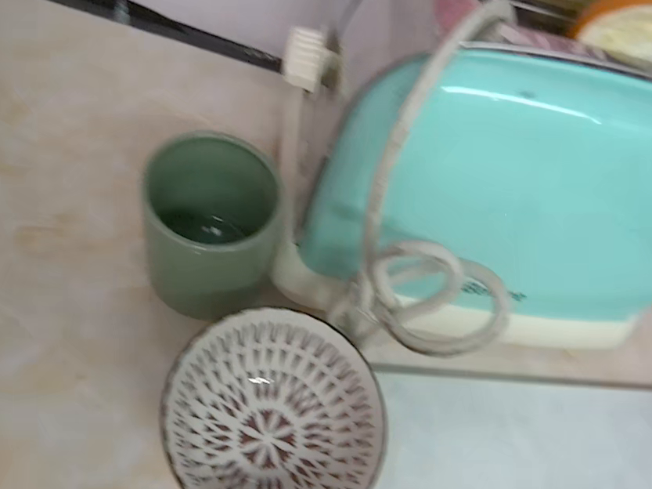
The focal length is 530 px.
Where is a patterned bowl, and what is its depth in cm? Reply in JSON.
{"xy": [272, 423], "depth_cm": 30.0}
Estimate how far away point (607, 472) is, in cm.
34.4
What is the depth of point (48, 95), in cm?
39.3
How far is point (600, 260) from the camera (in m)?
0.30
